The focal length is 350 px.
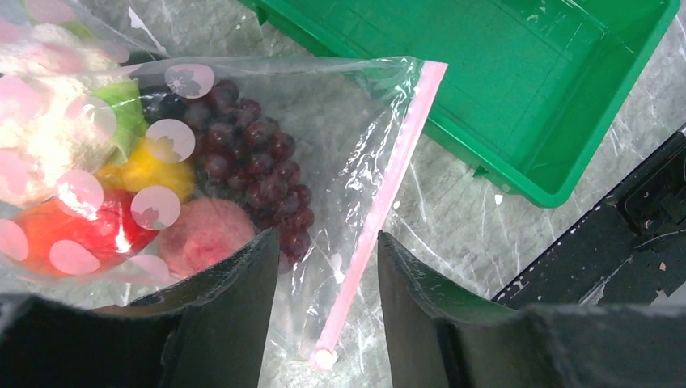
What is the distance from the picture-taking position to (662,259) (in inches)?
14.48

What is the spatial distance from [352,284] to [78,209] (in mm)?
181

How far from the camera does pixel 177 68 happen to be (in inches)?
7.83

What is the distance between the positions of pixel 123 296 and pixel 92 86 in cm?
19.4

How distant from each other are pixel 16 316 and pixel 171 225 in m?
0.21

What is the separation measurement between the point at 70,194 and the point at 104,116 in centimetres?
4.7

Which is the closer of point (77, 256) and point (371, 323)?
point (77, 256)

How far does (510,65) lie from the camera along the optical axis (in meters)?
0.36

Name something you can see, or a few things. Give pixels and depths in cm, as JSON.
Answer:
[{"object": "green tray", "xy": [518, 97], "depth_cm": 36.1}, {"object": "table", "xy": [453, 234], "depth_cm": 34.5}, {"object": "zipper", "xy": [380, 201], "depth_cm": 25.8}]

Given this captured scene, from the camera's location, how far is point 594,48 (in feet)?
1.22

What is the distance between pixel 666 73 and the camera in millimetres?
387

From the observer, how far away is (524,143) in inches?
14.10

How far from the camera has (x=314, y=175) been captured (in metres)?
0.33

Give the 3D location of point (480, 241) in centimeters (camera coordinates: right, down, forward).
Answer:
(13.8, 4.5, 34.8)

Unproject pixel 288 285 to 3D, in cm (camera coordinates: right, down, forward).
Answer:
(-4.9, 8.3, 32.2)

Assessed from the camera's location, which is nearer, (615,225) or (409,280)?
(409,280)

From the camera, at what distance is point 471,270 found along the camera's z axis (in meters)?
0.34

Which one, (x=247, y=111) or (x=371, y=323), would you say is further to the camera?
(x=371, y=323)
